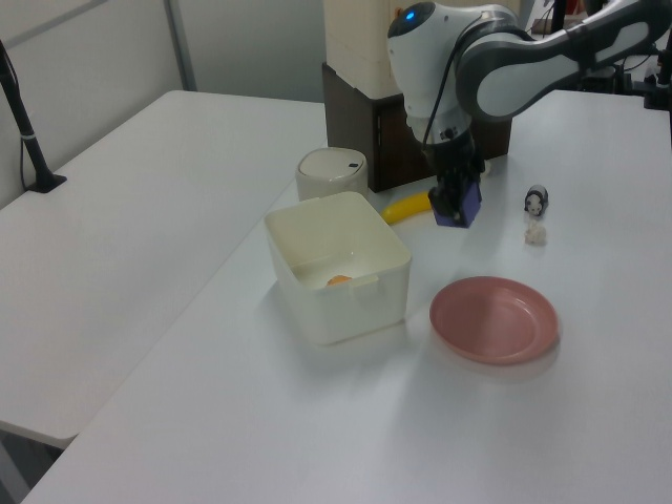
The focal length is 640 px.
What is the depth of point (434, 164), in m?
0.97
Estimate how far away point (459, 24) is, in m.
0.83
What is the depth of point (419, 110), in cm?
89.1
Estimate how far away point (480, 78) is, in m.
0.76
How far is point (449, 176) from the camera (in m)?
0.97
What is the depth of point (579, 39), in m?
0.74
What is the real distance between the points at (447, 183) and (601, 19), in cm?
31.7
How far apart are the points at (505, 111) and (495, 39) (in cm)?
8.7
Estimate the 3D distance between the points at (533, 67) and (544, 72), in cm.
1.6
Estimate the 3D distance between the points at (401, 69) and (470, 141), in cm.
16.9
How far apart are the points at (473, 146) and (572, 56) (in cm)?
23.2
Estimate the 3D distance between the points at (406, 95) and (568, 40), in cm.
22.6
